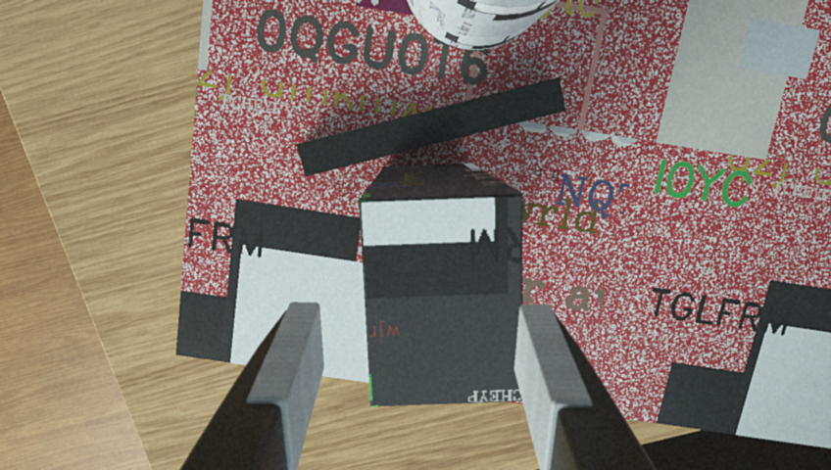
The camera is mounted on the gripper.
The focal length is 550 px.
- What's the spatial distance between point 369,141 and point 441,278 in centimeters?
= 13.4
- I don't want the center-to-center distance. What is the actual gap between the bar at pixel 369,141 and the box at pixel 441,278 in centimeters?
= 0.5
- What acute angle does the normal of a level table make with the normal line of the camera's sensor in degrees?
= 11
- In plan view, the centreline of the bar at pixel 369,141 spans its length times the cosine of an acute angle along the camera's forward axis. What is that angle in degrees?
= 77
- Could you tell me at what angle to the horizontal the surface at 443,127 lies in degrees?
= 0
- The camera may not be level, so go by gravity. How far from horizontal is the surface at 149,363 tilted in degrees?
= 0
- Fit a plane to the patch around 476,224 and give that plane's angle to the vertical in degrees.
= 90
